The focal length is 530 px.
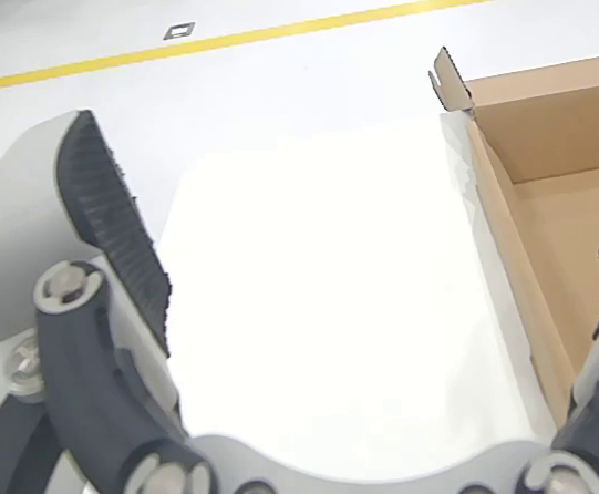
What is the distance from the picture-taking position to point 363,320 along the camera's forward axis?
0.357 m

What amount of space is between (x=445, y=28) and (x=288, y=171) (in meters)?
1.586

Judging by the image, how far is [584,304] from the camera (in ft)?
1.030

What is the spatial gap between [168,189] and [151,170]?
0.138 meters

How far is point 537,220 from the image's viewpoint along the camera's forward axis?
1.177ft

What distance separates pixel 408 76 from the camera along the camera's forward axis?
1.660 metres

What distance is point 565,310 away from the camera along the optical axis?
1.034 feet

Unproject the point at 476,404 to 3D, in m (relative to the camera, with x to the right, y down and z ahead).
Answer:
(0.099, 0.088, 0.307)

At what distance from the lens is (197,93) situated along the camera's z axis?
1897 mm

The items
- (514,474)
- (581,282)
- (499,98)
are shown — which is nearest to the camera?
(514,474)

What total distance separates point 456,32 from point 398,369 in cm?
170.2

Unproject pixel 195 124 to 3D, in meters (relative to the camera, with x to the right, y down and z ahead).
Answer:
(-0.351, -0.409, 1.786)

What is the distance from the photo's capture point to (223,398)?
35.1 centimetres

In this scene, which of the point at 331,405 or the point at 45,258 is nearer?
the point at 45,258

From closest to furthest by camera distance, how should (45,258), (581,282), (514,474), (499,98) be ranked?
1. (514,474)
2. (45,258)
3. (581,282)
4. (499,98)

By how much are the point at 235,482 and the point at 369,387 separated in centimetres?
27.1

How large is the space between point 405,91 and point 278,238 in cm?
134.8

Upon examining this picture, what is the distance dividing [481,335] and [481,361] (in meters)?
0.017

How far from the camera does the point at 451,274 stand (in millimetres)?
360

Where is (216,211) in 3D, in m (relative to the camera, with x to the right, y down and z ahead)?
(-0.069, -0.031, 0.455)

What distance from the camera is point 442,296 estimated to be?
1.157 feet

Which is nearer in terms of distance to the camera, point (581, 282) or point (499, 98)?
point (581, 282)

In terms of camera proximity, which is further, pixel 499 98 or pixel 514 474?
pixel 499 98
